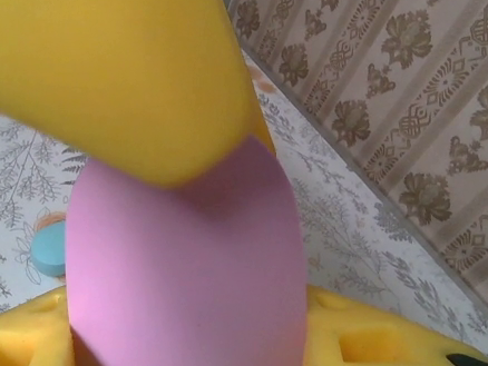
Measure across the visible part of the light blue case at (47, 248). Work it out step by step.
Physical span: about 4.1 cm
Opposite edges: (47, 225), (48, 275)
Span in pixels = sqrt((48 - 47)^2 + (275 - 225)^2) = 50 px
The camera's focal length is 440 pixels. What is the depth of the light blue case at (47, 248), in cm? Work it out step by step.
Distance from the camera = focal length * physical span / span in pixels = 440 * 4.1 / 50 = 36.1 cm
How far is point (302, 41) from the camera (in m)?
0.677
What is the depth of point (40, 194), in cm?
42.3
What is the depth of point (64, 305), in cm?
8.2
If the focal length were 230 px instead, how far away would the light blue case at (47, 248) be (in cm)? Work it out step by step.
Distance from the camera = focal length * physical span / span in pixels = 230 * 4.1 / 50 = 18.9 cm
